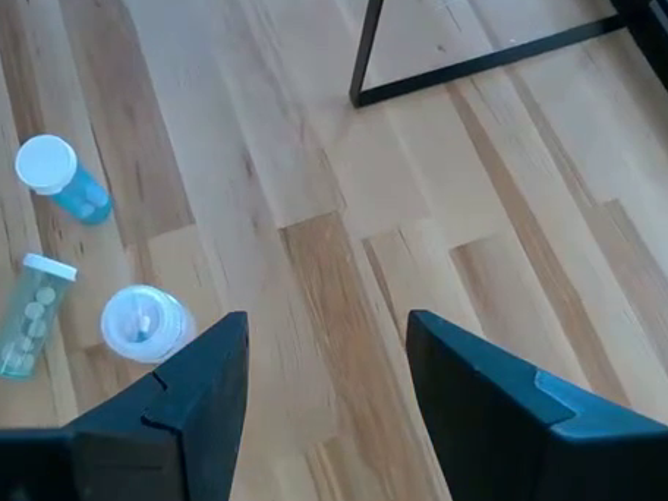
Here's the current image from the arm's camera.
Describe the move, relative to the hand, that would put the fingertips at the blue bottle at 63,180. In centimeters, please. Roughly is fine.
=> About 12 centimeters left, 1 centimeter up and 12 centimeters forward.
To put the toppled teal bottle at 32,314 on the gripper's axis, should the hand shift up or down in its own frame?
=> For pointing at the toppled teal bottle at 32,314, the required vertical shift in the gripper's frame is down.
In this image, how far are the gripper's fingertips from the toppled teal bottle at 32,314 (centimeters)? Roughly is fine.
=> It's 21 centimeters.
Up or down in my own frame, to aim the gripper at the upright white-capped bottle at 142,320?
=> For pointing at the upright white-capped bottle at 142,320, the required vertical shift in the gripper frame is down.
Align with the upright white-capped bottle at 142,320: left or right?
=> left
